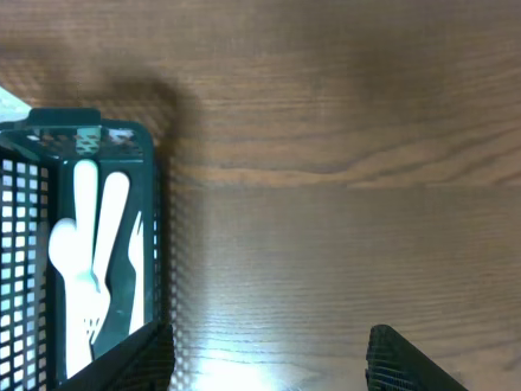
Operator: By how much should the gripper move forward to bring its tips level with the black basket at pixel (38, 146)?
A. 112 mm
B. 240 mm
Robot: B. 240 mm
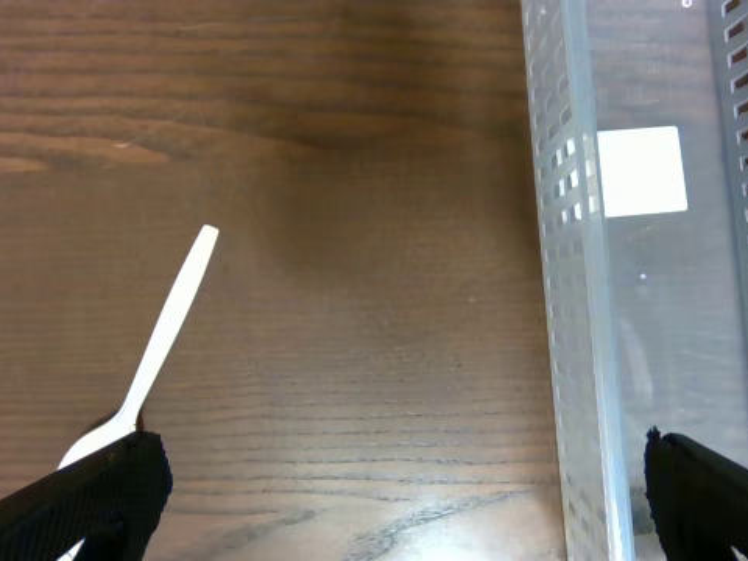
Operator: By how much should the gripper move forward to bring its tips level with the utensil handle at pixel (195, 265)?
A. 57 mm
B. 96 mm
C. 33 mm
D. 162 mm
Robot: D. 162 mm
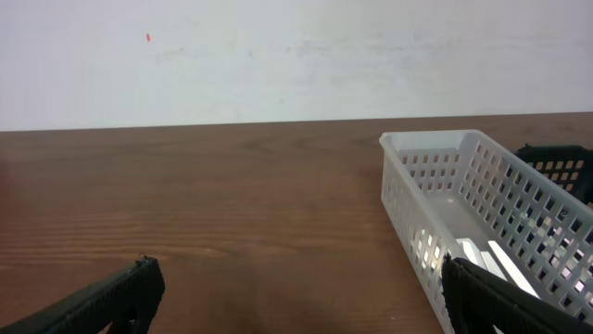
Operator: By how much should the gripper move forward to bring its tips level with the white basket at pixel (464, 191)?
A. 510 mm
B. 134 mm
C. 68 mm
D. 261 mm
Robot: D. 261 mm
